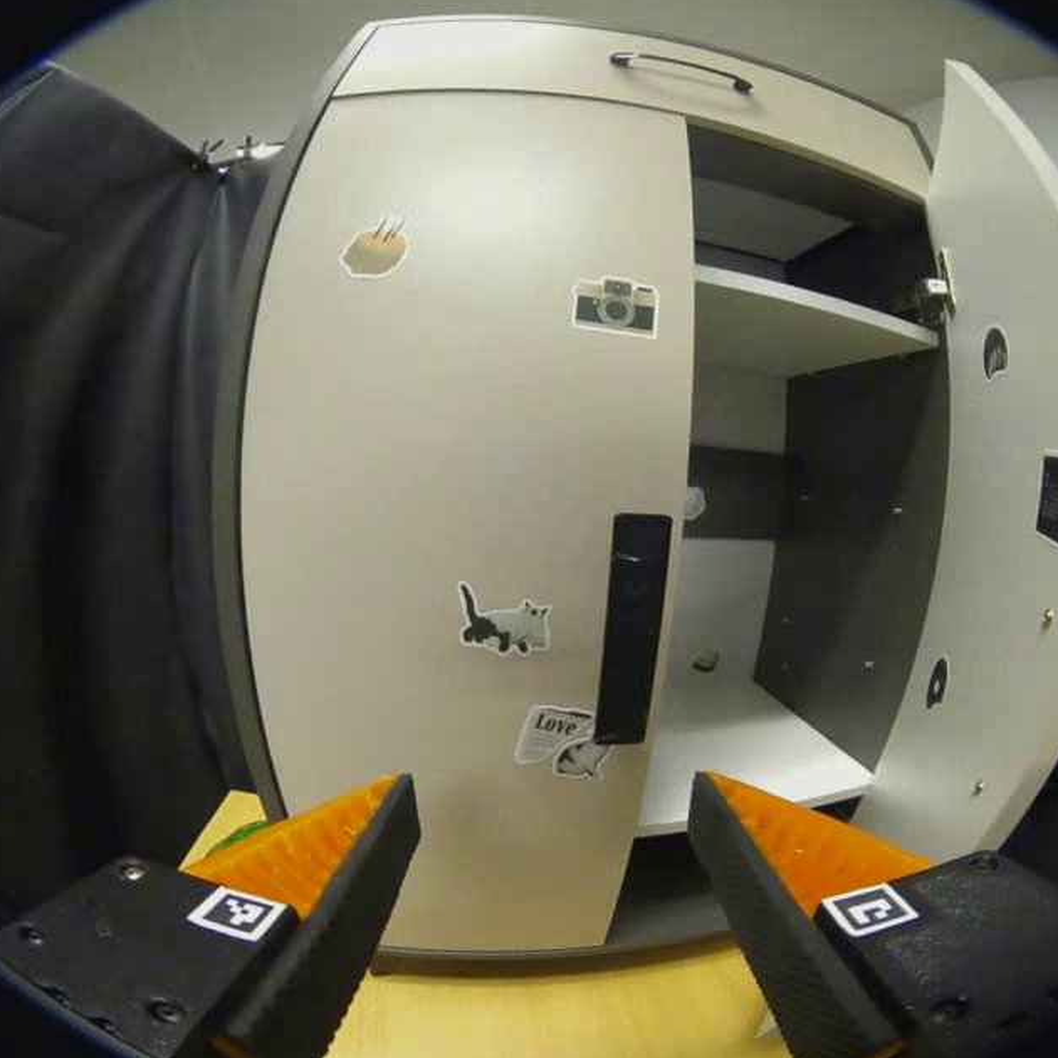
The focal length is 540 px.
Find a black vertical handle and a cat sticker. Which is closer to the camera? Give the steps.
Black vertical handle: at (638, 529), depth ≈ 25.4 cm
Cat sticker: at (511, 630), depth ≈ 29.5 cm
Compare the depths: 25.4 < 29.5
Closer to the camera: black vertical handle
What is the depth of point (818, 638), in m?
0.503
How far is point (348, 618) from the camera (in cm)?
27.7
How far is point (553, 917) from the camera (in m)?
0.361
